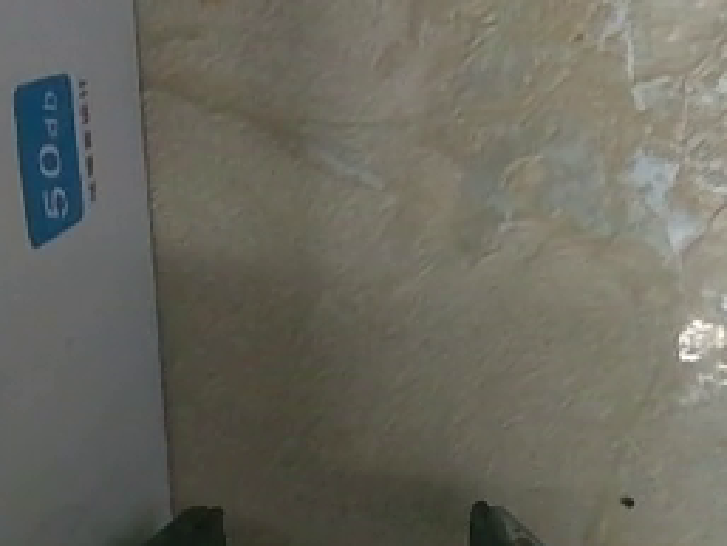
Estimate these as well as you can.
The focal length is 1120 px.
Using depth, how far is the surface at [103, 414] from the surface at [329, 165]?
[A] 75 mm
[B] 133 mm
[C] 42 mm
C
Using depth, how far is the surface at [239, 244] from the surface at [538, 287]?
[A] 39 mm
[B] 20 mm
A
Using depth, how far is the surface at [536, 233] from the surface at [185, 148]?
[A] 46 mm
[B] 25 mm
A
I need to know which is nearer the camera, the surface at [55, 318] or the surface at [185, 148].
[A] the surface at [55, 318]
[B] the surface at [185, 148]
A
depth of the surface at [103, 414]
[A] 40 mm
[B] 128 mm
[C] 72 mm
B
Distance of the surface at [538, 287] from the lens?
[A] 74 mm
[B] 539 mm
[C] 144 mm
[D] 278 mm
C
depth of the surface at [239, 244]
[A] 70 mm
[B] 148 mm
B
Tell me if the surface at [329, 165] is nearer to the camera than 300 mm.
[A] No
[B] Yes
B
